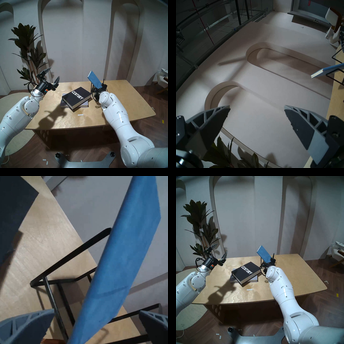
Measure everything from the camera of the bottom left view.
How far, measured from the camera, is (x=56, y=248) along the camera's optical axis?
0.951 ft

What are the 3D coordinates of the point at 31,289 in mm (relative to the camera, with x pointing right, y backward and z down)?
(-78, -190, 41)

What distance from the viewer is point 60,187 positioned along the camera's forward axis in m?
1.403

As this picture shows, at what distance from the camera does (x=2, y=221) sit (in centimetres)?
10.9

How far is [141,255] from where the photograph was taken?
0.194m

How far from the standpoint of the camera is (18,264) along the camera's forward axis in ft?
0.641

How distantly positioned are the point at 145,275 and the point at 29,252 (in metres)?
1.150

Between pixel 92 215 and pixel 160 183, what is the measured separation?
69.2 centimetres

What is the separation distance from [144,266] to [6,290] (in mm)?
1172

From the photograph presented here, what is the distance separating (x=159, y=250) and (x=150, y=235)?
1.028 meters

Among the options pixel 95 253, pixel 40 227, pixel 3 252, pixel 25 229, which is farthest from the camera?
pixel 95 253

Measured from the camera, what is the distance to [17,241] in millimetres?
215

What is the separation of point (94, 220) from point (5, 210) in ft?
4.330

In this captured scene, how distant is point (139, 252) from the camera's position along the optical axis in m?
0.178

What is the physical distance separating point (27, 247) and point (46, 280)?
8.7cm

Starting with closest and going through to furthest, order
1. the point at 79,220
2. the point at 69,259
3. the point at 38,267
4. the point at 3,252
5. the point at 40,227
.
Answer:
the point at 3,252, the point at 69,259, the point at 38,267, the point at 40,227, the point at 79,220

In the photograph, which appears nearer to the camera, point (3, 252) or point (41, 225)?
point (3, 252)

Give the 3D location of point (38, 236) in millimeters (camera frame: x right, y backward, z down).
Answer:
(-89, -262, -46)

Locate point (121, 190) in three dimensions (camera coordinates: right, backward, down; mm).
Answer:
(344, -1208, -665)

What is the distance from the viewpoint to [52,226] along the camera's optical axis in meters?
0.321

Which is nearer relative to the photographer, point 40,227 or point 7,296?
point 7,296

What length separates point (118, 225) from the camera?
0.112m
